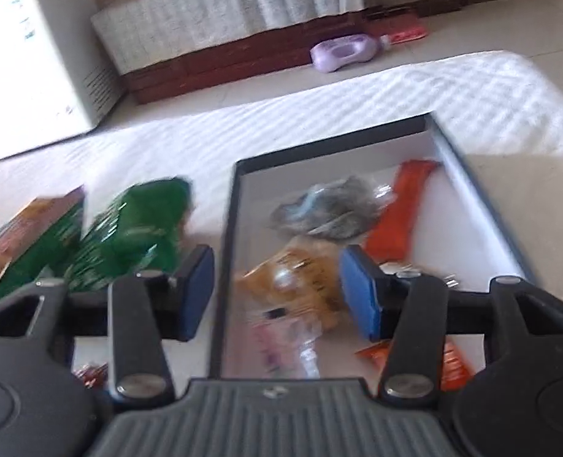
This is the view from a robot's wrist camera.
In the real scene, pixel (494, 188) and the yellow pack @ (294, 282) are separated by 175 millimeters, point to point.
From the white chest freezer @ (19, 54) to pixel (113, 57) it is 468 millimeters.
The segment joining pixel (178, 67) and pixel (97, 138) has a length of 1491 millimeters.
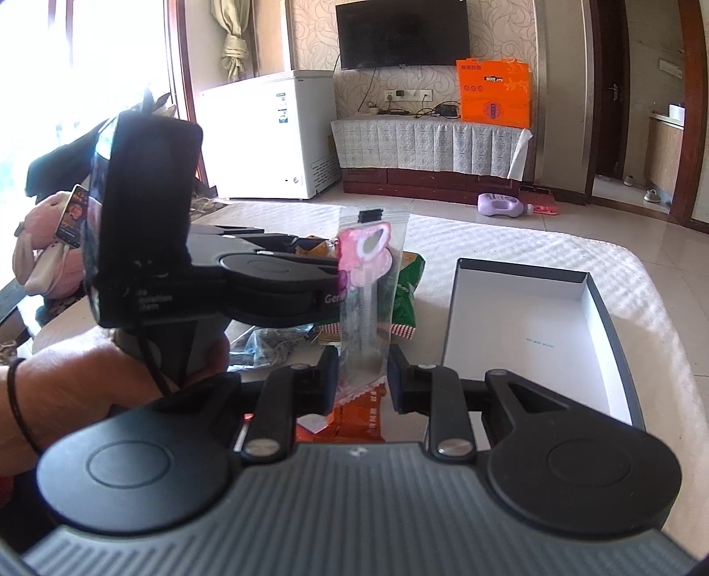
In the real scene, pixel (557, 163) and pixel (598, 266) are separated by 1868 millimeters, point to point.
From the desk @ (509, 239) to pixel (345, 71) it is 2204 millimeters.
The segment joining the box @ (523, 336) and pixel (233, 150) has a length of 2318 millimeters.
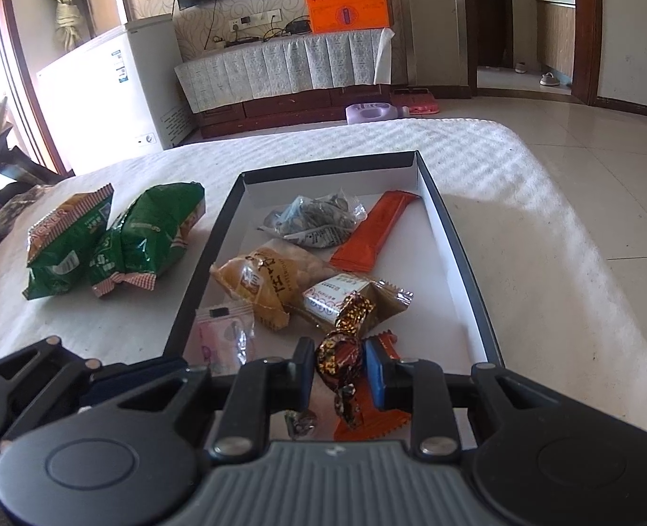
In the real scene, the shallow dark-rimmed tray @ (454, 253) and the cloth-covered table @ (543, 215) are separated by 129 millimeters, point to point.
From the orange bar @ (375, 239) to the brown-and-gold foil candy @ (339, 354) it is 147 millimeters.
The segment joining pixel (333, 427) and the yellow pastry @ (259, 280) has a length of 93 millimeters.
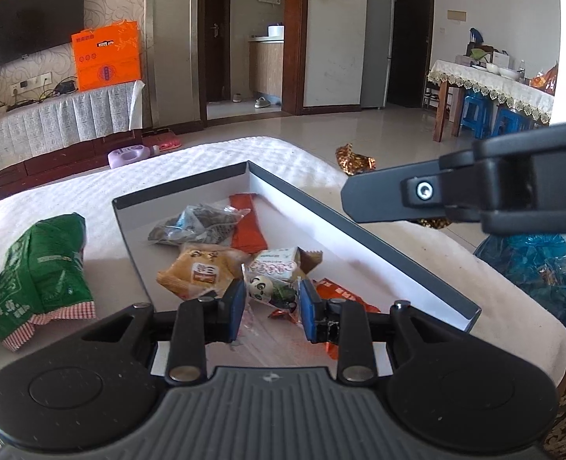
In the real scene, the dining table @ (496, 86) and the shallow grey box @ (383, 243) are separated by 2334 millimeters, point to point.
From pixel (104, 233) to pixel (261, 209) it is 185 millimeters.
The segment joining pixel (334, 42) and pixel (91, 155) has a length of 2381 millimeters.
